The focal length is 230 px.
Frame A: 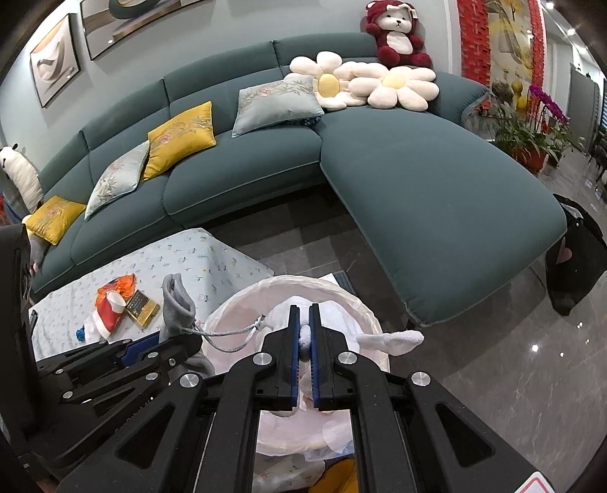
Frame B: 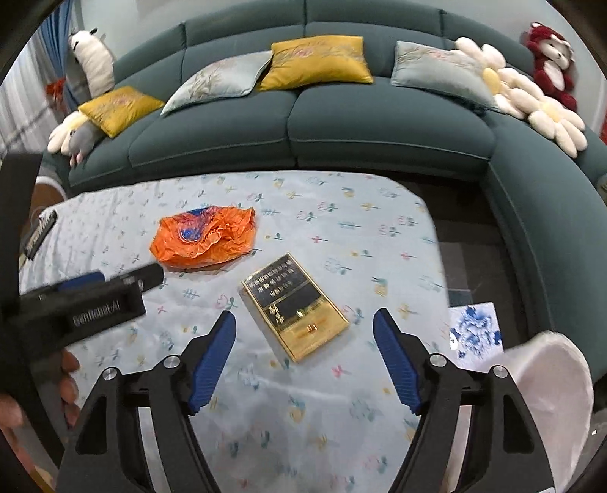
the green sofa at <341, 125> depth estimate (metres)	0.603
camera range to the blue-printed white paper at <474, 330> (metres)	0.383
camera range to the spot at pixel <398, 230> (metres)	0.252
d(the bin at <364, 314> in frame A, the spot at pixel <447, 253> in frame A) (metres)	0.268
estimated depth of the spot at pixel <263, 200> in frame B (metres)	0.300
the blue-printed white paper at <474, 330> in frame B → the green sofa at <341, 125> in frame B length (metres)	0.626
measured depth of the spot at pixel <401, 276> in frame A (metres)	0.479
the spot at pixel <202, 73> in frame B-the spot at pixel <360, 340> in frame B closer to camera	spot at pixel <360, 340> in frame B
